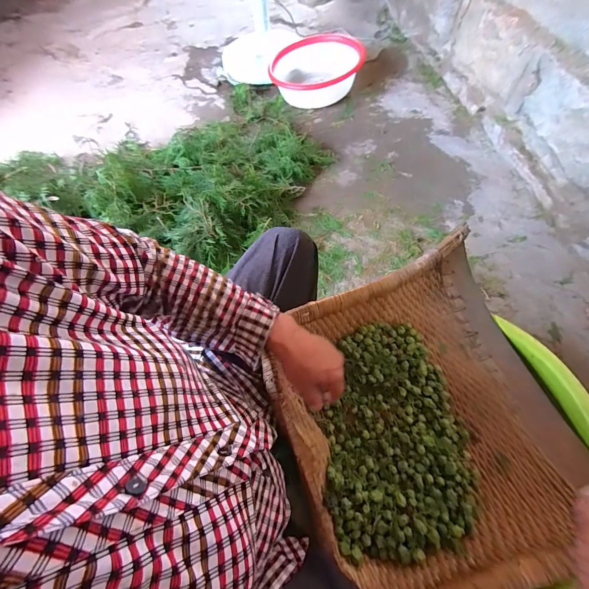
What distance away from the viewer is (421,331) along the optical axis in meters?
0.586

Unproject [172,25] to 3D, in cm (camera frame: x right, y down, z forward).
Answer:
(-64.9, -142.6, 165.1)

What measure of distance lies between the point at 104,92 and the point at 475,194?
5.095ft

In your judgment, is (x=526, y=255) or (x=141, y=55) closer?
(x=526, y=255)

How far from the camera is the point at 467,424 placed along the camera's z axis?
0.526 metres

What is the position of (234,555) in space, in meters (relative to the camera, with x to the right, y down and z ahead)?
(-0.044, 0.189, 0.226)

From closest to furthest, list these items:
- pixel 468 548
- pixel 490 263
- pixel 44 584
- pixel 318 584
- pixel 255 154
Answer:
1. pixel 44 584
2. pixel 318 584
3. pixel 468 548
4. pixel 490 263
5. pixel 255 154

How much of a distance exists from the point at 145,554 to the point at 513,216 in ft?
3.653

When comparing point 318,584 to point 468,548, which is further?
point 468,548

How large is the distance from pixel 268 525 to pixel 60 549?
229 millimetres

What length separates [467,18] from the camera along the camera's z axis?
116.5 cm

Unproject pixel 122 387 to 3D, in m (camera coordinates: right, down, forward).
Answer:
(-0.119, 0.065, 0.213)

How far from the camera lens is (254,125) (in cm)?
118.5

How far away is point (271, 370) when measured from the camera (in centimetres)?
43.7

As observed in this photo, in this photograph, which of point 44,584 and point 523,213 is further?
point 523,213

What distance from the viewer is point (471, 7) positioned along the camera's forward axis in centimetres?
113.7

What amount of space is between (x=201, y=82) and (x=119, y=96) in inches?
14.25

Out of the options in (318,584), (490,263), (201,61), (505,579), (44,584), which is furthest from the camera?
(201,61)

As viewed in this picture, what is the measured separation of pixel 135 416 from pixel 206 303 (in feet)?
0.508

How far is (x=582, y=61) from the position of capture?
2.748 feet

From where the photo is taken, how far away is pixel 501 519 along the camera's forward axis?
1.494ft

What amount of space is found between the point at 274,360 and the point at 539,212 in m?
0.937

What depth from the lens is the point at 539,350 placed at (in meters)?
0.560
